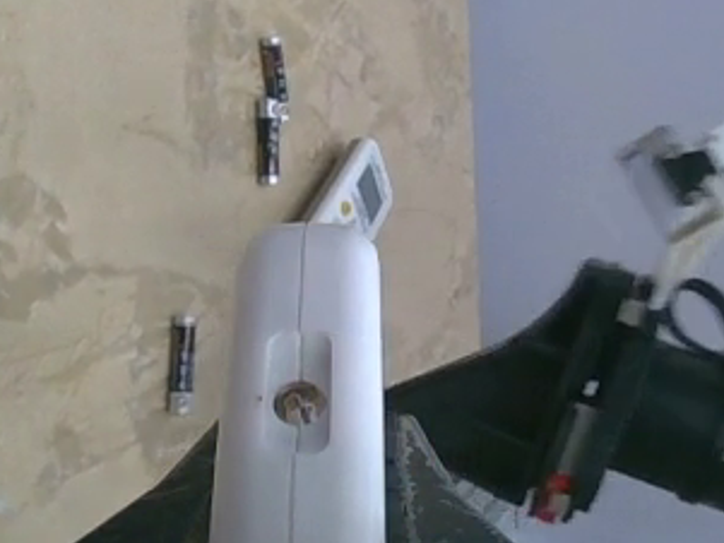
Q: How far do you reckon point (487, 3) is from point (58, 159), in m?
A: Roughly 0.531 m.
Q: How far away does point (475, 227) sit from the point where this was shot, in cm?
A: Its depth is about 77.5 cm.
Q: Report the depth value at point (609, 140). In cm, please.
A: That's 76.2 cm.
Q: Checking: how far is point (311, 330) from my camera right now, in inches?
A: Estimated at 4.0 in.
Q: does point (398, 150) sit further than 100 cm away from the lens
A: No
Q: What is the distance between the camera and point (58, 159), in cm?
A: About 34.2 cm.
